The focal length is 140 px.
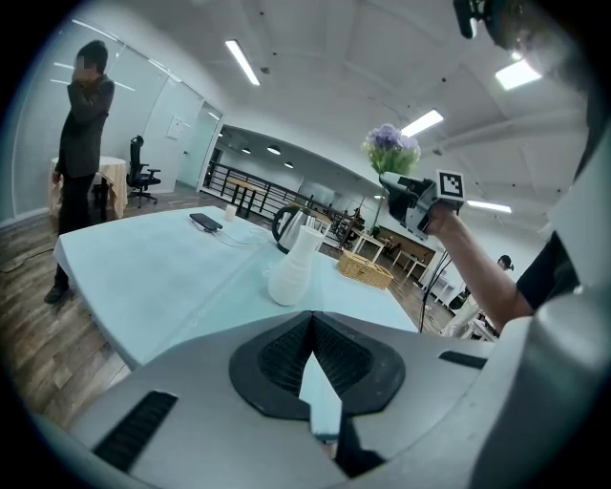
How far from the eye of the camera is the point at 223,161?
410.0 centimetres

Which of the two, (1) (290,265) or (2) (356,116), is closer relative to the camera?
(1) (290,265)

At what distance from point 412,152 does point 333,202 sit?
14.804 ft

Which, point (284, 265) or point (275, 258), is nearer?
point (284, 265)

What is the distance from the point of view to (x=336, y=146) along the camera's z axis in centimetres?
311.6

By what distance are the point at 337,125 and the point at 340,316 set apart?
13.290 ft

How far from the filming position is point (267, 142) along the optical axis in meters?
3.976

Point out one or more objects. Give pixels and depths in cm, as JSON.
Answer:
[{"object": "flowers", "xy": [389, 149], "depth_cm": 27.4}, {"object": "vase", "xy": [294, 271], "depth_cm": 31.6}]

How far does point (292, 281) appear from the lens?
1.041ft

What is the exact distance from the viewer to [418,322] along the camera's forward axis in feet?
6.325

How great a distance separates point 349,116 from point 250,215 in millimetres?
3436

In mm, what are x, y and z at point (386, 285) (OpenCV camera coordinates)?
(416, 228, 706)

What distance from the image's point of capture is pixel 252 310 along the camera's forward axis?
28.5cm

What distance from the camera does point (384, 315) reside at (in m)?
0.479

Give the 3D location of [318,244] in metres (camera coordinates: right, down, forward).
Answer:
(0.021, 0.003, 0.313)

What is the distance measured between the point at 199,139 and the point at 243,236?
4180 millimetres

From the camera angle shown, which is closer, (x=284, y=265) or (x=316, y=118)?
(x=284, y=265)

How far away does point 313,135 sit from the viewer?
9.946 feet
